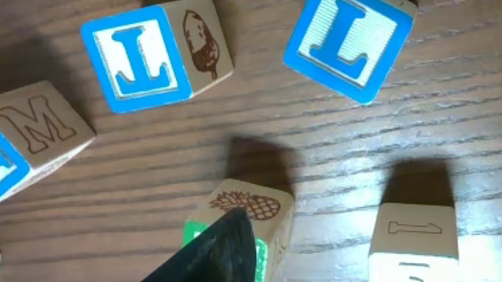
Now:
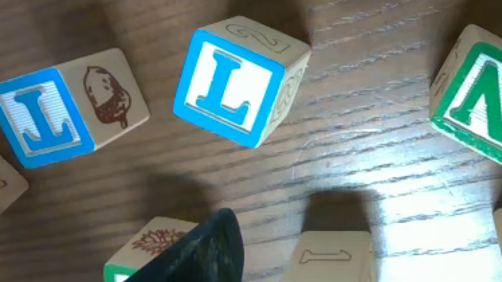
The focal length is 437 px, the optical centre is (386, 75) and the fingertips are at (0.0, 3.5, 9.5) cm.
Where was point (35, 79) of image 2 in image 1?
[137, 17]
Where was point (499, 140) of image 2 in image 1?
out of view
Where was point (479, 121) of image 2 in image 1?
out of view
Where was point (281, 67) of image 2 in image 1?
[408, 19]
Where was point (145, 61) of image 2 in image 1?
[235, 12]
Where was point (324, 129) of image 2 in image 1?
[419, 96]
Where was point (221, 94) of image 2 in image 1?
[338, 44]
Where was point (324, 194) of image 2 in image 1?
[410, 164]
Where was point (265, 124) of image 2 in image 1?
[382, 79]
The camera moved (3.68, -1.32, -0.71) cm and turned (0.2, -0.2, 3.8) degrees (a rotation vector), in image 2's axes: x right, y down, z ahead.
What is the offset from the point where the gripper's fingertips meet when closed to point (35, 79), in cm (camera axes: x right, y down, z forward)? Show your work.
Match in image 1: (137, 17)
Lens distortion: small
Without the rotation = (137, 17) rotated by (-0.2, 0.2, -3.8) degrees = (136, 35)
Shift in x = 136 - 35 = 101 px
Pixels from centre = 136 - 386 = -250 px
Depth = (focal length · move right - pixels from centre · move ahead) / shift = (437 · 3.68 - (-250) · (-0.71)) / 101 = (1608.16 - 177.5) / 101 = 1430.66 / 101 = 14.2 cm
Right of the camera = (x - centre x) · depth / focal length = (35 - 386) · 14.2 / 437 = -11.4 cm
Down from the camera = (y - centre y) · depth / focal length = (79 - 75) · 14.2 / 437 = 0.1 cm
Offset = (right, down, depth) - fingertips = (-11.4, 0.1, 14.2) - (0.0, 3.5, 9.5) = (-11.4, -3.4, 4.7) cm
If I closed now, would that point be between the fingertips? no
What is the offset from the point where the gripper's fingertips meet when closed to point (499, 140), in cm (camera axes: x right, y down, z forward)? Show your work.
Match in image 1: out of view, so can't triangulate
Depth by eye ≈ 12.8 cm
Right of the camera = (x - centre x) · depth / focal length = (499 - 386) · 12.8 / 437 = 3.3 cm
Down from the camera = (y - centre y) · depth / focal length = (140 - 75) · 12.8 / 437 = 1.9 cm
Offset = (right, down, depth) - fingertips = (3.3, 1.9, 12.8) - (0.0, 3.5, 9.5) = (3.3, -1.6, 3.3) cm
If I closed now, would that point be between the fingertips? no
